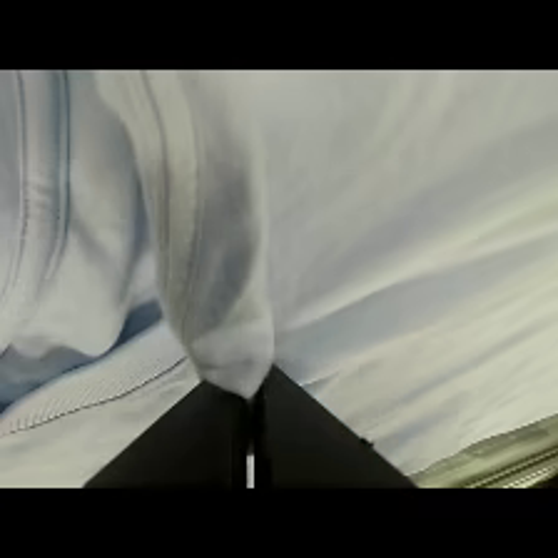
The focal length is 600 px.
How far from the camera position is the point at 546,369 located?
40.8 cm

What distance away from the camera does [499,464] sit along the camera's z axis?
1.745 ft

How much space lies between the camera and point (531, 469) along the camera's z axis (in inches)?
23.36

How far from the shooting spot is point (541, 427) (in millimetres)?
506

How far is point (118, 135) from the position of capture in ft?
0.461

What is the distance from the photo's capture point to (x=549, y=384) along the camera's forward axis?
43.2 cm

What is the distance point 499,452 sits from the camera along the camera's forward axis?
0.505 meters

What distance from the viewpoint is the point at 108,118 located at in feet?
0.448
